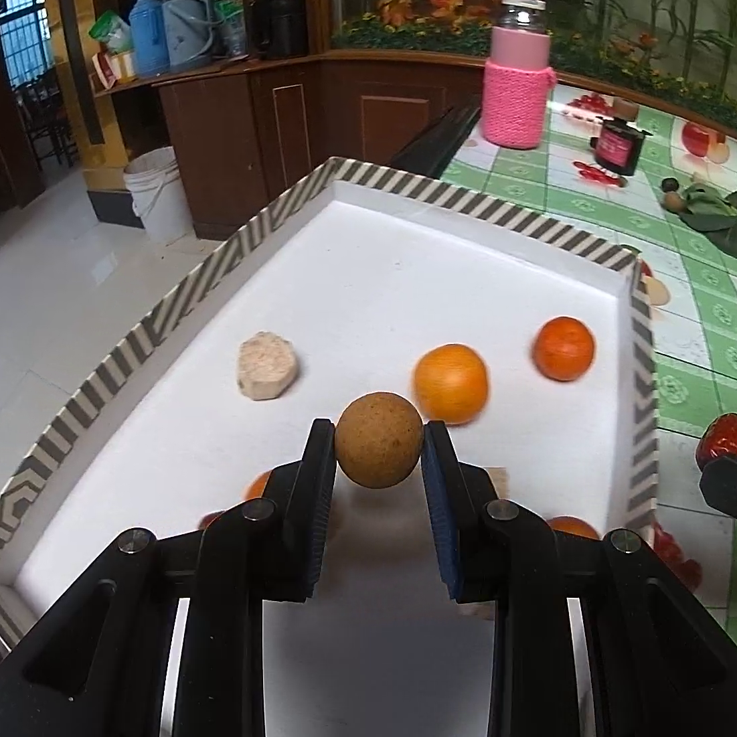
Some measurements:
Q1. The white tray vs the dark jar, which is nearer the lens? Reply in plain English.
A1. Between the white tray and the dark jar, the one more in the foreground is the white tray.

Q2. For a 0.04 m opening, is the round brown fruit at (379, 428) narrow enough? Write 1 for yes and 0 for no.
A2. 1

